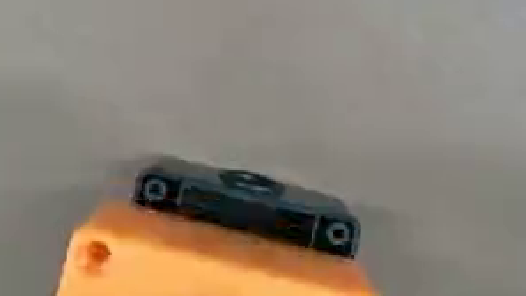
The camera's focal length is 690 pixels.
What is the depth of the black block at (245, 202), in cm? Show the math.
Actual size ≈ 6.9 cm
Endpoints: (139, 175), (360, 231)
Size in pixels = √((360 − 139)² + (231 − 175)²) = 228 px
Distance from the camera = focal length × actual size / size in pixels = 690 × 6.9 / 228 = 20.9 cm
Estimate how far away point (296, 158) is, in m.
0.237
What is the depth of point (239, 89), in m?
0.235
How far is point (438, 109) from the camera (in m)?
0.237
